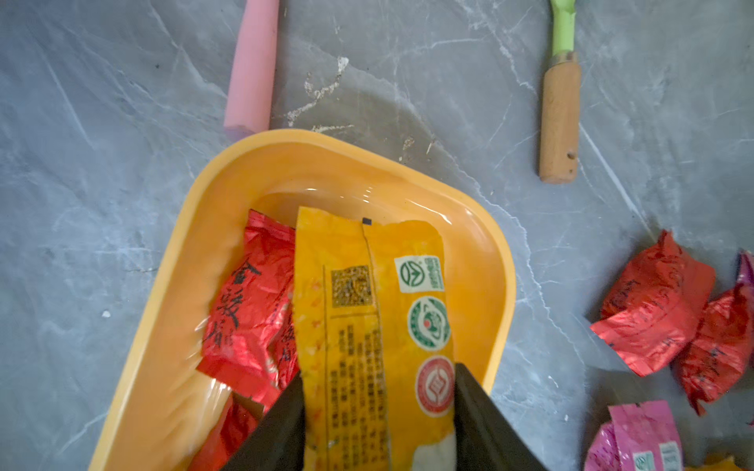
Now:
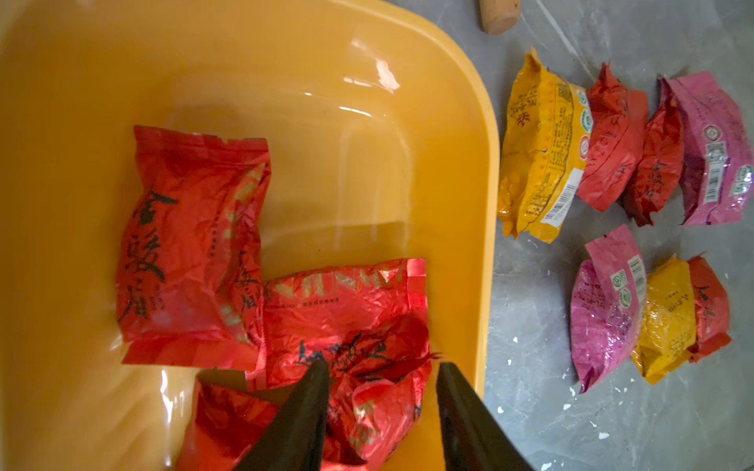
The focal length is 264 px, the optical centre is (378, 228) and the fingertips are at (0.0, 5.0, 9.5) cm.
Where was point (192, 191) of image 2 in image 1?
[271, 267]
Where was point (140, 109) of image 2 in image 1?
[256, 199]
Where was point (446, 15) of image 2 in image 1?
[508, 159]
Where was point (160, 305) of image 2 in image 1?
[229, 342]
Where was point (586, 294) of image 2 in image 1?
[603, 460]
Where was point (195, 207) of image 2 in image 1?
[270, 281]
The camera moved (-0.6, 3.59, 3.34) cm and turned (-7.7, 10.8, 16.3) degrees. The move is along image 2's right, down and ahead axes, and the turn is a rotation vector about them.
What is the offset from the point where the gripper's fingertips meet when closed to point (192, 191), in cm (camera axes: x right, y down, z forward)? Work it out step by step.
Match in image 1: (271, 267)
Lens distortion: small
With the camera's turn undone = (271, 267) rotated by (7.7, -10.8, -16.3) degrees = (223, 272)
Parallax in y = 272 - 191 = 81 px
Pixels from centre = 272 - 228 = 44 px
Depth = (focal length * move down - pixels from centre * move ahead) / parallax = (264 * 3.59 - 44 * 3.34) / 81 = (947.76 - 146.96) / 81 = 800.8 / 81 = 9.9 cm
Right of the camera = (x - centre x) * depth / focal length = (192 - 378) * 9.9 / 264 = -7.0 cm
Down from the camera = (y - centre y) * depth / focal length = (191 - 228) * 9.9 / 264 = -1.4 cm
From the fingertips = (right, down, depth) - fingertips = (-7.0, -1.4, 9.9) - (0.0, 5.0, 9.5) = (-7.0, -6.4, 0.4) cm
Would the fingertips close on that exact spot? no
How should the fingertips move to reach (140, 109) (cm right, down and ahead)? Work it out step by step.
Match in image 1: (256, 199)
Lens distortion: small
With the camera's turn undone = (256, 199) rotated by (7.7, -10.8, -16.3) degrees = (178, 205)
Parallax in y = 205 - 109 = 96 px
Pixels from centre = 205 - 228 = -23 px
Depth = (focal length * move down - pixels from centre * move ahead) / parallax = (264 * 3.59 - (-23) * 3.34) / 96 = (947.76 - (-76.82)) / 96 = 1024.58 / 96 = 10.7 cm
Right of the camera ≈ -9.7 cm
Down from the camera ≈ -4.5 cm
From the fingertips = (right, down, depth) - fingertips = (-9.7, -4.5, 10.7) - (0.0, 5.0, 9.5) = (-9.7, -9.5, 1.2) cm
Would the fingertips close on that exact spot? no
